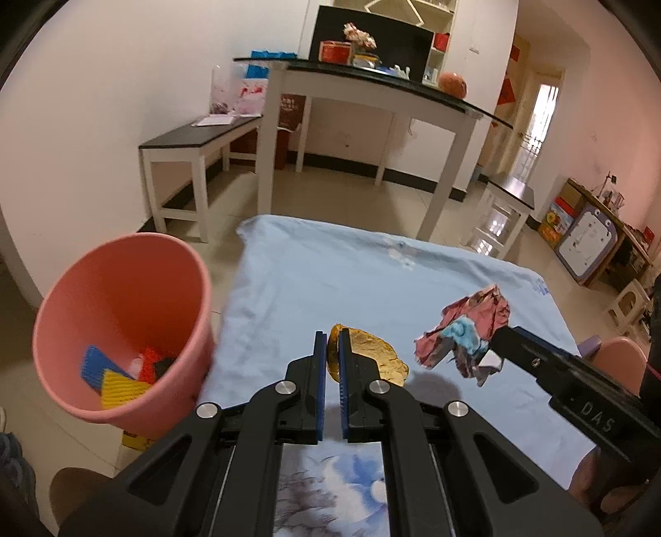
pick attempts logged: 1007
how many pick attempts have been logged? 1007 pick attempts have been logged.
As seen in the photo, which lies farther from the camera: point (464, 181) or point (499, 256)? Point (464, 181).
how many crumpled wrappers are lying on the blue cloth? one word One
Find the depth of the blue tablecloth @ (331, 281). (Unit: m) 0.29 m.
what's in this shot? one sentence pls A black gripper holds a yellowish-brown piece over a light blue cloth, with a crumpled wrapper on the cloth, a pink bucket to the left and a dark-topped table behind.
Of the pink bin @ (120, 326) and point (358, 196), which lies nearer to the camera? The pink bin @ (120, 326).
